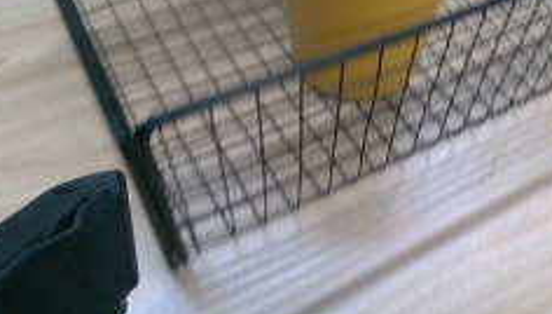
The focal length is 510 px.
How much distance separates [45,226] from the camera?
0.07 metres

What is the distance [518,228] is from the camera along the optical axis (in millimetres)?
190

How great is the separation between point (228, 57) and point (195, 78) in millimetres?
20

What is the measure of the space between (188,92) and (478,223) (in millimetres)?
136

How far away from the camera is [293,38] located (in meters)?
0.22

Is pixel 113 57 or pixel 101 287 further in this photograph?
pixel 113 57

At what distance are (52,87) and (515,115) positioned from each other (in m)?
0.21

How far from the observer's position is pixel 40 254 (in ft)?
0.21

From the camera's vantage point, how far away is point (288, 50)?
246 mm

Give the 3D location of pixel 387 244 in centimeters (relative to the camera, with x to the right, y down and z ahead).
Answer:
(4.2, 3.3, 18.8)

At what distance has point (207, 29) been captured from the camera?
0.26m

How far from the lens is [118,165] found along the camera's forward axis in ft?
0.69

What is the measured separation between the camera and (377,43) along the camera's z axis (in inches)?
5.35

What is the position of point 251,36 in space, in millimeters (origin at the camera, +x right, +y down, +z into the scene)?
(-11, -59, 252)

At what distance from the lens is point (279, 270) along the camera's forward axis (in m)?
0.18

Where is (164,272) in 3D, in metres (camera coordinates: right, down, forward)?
(-0.039, 0.041, 0.184)

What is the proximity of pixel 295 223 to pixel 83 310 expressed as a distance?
0.12m

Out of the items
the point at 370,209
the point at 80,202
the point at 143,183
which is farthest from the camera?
the point at 370,209

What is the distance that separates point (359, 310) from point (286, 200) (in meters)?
0.05

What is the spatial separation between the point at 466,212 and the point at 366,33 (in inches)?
3.16

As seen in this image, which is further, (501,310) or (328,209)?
(328,209)

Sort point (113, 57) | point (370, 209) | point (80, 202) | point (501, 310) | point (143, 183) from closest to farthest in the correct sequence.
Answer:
point (80, 202) → point (143, 183) → point (501, 310) → point (370, 209) → point (113, 57)

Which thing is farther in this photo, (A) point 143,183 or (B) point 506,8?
(B) point 506,8
